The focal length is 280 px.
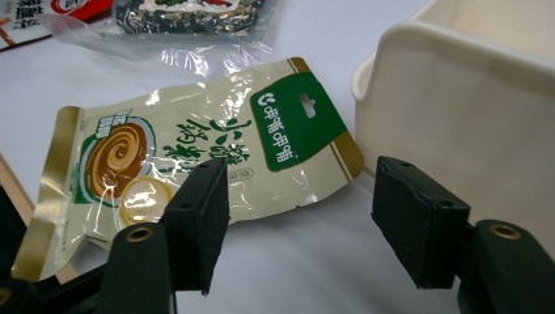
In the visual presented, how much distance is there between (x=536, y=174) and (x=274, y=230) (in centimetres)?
10.7

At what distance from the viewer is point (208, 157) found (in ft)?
0.575

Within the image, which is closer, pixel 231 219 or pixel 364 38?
pixel 231 219

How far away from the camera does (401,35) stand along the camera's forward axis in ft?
0.268

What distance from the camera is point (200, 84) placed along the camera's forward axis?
218 mm

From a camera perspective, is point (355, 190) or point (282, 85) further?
point (282, 85)

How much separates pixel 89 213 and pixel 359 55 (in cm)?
20.8

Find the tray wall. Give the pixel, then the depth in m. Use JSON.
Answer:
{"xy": [460, 110], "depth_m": 0.086}

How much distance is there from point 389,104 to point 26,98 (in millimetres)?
299

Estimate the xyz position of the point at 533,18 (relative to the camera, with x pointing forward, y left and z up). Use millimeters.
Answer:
(168, -152, 83)

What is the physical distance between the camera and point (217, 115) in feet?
0.651

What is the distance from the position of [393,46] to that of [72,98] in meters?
0.258

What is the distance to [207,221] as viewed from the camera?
0.074m

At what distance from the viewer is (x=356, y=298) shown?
126 mm

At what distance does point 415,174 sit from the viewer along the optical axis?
0.274 ft

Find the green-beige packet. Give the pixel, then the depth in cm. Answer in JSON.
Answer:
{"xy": [198, 153], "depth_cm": 17.5}

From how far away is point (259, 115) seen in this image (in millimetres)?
188

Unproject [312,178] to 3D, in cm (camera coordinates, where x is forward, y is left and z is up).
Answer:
(14.8, -1.9, -1.1)

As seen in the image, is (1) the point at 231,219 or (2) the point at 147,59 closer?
(1) the point at 231,219
